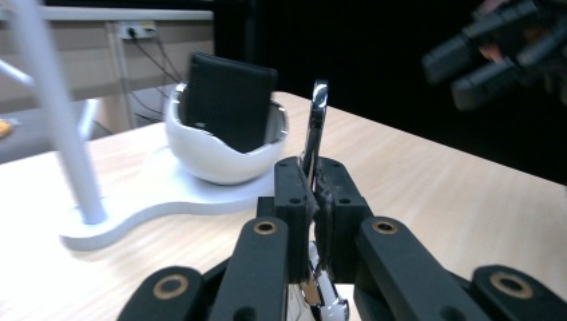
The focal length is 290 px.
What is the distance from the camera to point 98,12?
1.23 meters

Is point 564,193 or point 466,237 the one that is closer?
point 466,237

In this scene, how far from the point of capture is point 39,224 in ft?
0.89

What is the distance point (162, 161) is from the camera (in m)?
0.36

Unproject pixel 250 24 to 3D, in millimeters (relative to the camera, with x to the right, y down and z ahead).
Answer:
(-149, -618, 1315)

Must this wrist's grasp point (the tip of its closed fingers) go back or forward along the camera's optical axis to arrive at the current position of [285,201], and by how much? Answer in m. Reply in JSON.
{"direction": "back", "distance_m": 0.033}

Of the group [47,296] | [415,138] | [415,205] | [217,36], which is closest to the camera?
[47,296]

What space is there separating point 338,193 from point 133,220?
0.25 metres

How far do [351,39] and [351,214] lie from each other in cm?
112.4

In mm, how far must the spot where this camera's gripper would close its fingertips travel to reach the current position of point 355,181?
277

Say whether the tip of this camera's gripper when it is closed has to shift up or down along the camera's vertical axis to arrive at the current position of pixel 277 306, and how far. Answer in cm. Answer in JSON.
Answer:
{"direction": "down", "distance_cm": 1.7}

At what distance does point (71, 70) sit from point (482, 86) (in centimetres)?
155.7

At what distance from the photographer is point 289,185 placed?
0.295ft

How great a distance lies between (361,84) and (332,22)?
0.27m

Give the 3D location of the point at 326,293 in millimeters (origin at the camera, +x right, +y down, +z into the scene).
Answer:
(13, 39, 85)

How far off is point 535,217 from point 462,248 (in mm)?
133

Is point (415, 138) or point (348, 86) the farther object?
point (348, 86)

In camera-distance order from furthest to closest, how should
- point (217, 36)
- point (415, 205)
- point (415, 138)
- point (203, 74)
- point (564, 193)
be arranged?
point (217, 36) → point (415, 138) → point (564, 193) → point (415, 205) → point (203, 74)

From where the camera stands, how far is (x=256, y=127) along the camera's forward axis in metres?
0.34

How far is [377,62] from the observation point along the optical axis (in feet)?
3.38

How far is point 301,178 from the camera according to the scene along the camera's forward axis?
0.10 metres

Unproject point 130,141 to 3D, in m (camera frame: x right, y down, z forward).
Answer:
(-0.225, -0.029, 0.426)

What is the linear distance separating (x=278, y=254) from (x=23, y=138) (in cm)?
210.8

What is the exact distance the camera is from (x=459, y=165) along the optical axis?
43.7cm

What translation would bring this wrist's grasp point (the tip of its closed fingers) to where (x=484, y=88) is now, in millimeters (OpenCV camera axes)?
(142, -61, 103)

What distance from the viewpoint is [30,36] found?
0.18m

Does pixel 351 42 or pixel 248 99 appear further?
pixel 351 42
